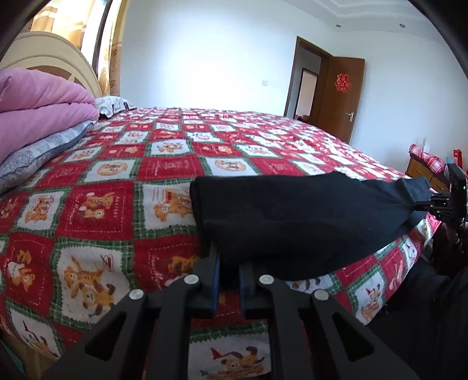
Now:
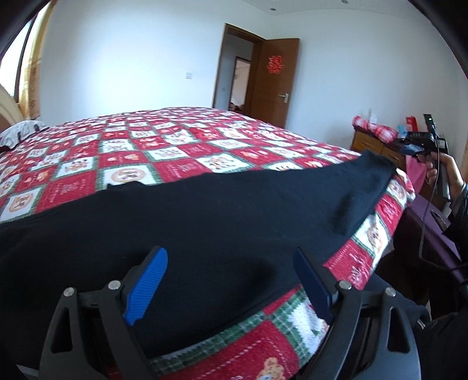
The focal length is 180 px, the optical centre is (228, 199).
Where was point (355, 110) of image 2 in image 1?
[411, 139]
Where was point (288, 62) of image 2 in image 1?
[354, 81]
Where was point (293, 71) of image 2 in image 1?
[359, 91]
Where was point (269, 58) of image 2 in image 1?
[337, 75]
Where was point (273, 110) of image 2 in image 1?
[338, 126]
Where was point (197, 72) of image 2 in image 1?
[272, 80]
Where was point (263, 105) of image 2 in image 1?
[330, 121]
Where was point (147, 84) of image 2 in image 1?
[225, 85]
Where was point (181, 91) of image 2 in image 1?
[256, 97]
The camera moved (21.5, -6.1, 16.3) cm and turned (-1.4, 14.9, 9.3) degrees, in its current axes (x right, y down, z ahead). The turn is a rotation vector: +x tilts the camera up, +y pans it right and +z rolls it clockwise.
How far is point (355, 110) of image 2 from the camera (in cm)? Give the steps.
Same point in image 1: (411, 139)
Lens distortion: too large to triangulate
Estimated depth ~ 159.5 cm
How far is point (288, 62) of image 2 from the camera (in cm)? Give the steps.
Same point in image 1: (354, 81)
Lens distortion: too large to triangulate
Estimated depth ~ 198.0 cm
